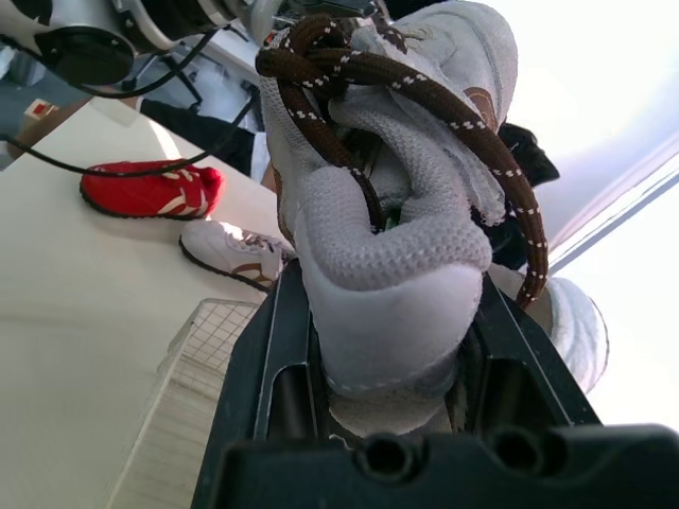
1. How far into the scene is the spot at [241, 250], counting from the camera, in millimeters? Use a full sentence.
Along the camera's viewing axis, the spot at [241, 250] is 501 millimeters out.
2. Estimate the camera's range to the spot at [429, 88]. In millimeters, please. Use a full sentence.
The spot at [429, 88] has a depth from the camera of 66 millimeters.
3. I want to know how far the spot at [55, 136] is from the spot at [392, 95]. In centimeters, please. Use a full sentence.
The direct distance between the spot at [55, 136] and the spot at [392, 95] works out to 56.3 centimeters.
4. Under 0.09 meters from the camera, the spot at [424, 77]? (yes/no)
Yes.
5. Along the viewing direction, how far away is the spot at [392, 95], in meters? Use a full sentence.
The spot at [392, 95] is at a depth of 0.071 meters.
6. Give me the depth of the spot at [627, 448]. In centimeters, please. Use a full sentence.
From the viewpoint of this photo, the spot at [627, 448] is 5.5 centimeters away.
